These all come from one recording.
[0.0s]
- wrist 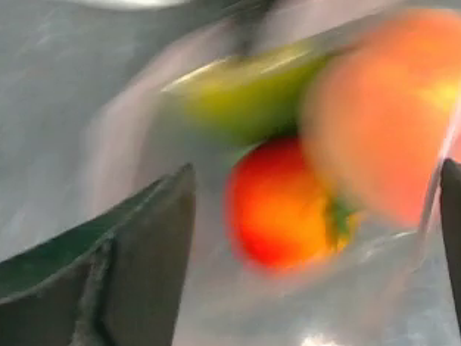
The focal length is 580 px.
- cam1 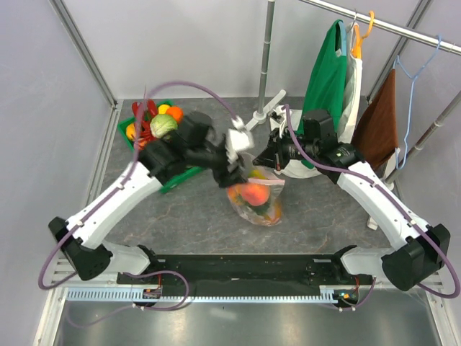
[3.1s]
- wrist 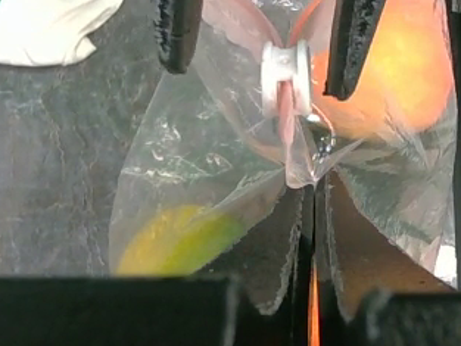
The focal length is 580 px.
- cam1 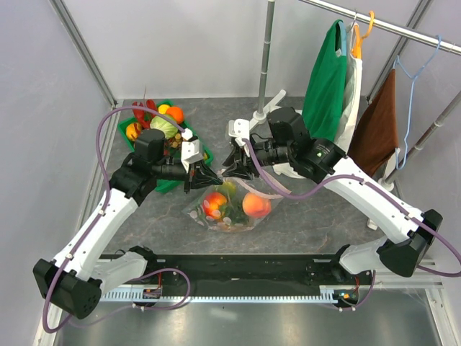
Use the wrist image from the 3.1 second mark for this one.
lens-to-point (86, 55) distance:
0.484 m
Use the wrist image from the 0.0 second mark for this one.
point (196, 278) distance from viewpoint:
0.447 m
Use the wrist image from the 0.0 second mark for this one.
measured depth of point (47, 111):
0.477 m
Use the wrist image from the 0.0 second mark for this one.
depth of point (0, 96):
0.486 m
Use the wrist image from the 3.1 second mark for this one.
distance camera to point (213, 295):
0.037 m
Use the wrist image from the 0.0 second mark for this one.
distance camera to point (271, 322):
0.435 m
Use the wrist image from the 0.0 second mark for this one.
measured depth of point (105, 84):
0.470 m
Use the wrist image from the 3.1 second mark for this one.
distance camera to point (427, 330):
0.032 m
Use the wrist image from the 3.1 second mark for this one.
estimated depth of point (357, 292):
0.071 m
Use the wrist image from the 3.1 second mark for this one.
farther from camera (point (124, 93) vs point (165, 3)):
point (124, 93)
